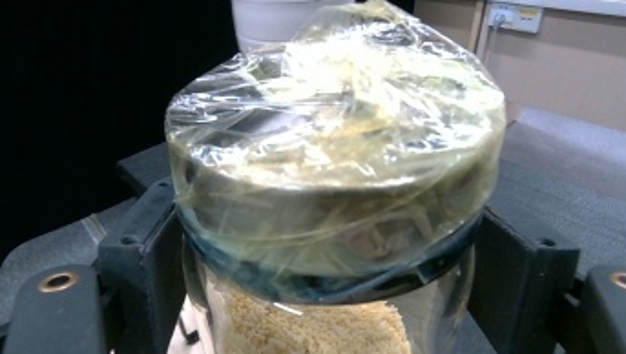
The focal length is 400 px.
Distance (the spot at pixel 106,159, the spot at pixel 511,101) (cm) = 150.0
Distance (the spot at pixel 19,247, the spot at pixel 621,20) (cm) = 202.6
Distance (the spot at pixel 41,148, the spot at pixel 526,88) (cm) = 166.3
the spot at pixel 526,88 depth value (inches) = 60.9
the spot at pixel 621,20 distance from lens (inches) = 49.6
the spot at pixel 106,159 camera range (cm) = 121.1
